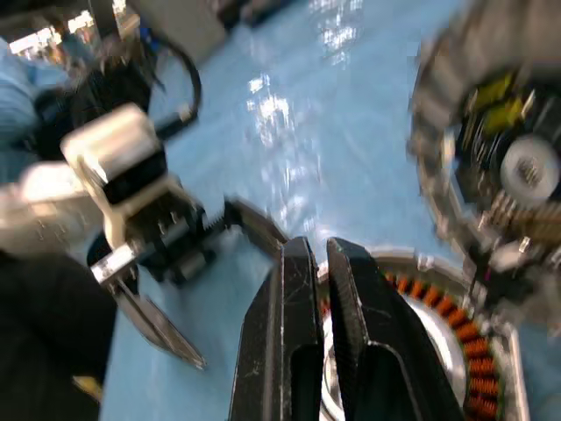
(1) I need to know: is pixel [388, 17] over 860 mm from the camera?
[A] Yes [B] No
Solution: [B] No
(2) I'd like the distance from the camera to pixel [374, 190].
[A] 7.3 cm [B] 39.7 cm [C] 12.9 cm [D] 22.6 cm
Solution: [D] 22.6 cm
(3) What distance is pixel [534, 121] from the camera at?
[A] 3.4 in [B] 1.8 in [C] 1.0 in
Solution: [A] 3.4 in
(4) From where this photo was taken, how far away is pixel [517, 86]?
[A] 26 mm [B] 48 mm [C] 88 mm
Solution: [C] 88 mm
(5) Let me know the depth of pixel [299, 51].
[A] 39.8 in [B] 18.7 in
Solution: [B] 18.7 in
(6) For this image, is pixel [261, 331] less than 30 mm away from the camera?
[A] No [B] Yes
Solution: [A] No
